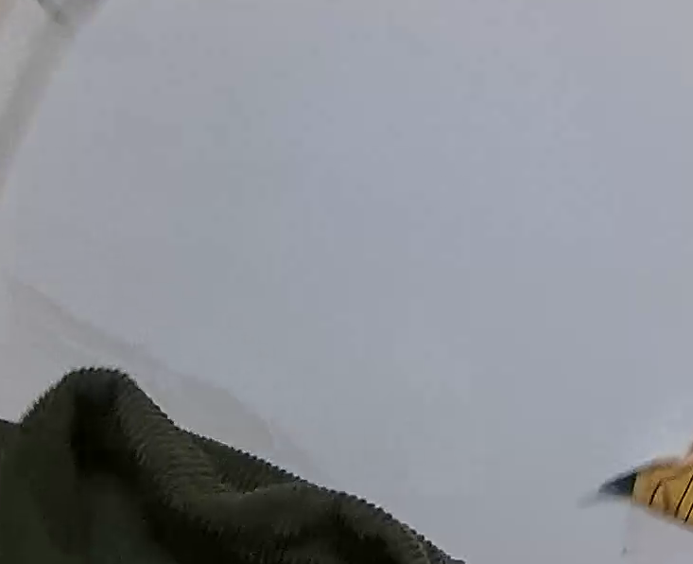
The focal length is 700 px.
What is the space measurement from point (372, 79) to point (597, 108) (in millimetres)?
103

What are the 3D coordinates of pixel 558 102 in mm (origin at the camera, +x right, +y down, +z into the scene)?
(93, -84, 303)

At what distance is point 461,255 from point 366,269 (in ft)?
0.134

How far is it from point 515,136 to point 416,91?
49 millimetres

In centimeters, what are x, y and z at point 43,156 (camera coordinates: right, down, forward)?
(-15.6, -6.9, 33.7)

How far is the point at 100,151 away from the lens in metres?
0.331

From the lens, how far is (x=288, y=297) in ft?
0.990

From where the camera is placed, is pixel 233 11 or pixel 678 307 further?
pixel 233 11

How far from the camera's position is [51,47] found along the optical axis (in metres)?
0.349

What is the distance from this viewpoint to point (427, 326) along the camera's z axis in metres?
0.291

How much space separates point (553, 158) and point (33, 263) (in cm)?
24.9

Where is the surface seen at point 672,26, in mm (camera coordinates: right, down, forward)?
(155, -133, 306)

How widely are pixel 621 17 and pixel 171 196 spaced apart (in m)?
0.230

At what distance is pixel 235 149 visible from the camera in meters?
0.320

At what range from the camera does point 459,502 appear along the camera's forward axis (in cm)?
27.4

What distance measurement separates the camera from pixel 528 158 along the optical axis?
0.300 meters

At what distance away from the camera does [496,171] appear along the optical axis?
300 mm

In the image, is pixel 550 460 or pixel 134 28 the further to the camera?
pixel 134 28

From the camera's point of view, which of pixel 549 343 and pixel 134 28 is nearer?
pixel 549 343

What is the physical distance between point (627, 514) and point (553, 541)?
34 millimetres

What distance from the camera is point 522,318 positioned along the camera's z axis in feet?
0.941
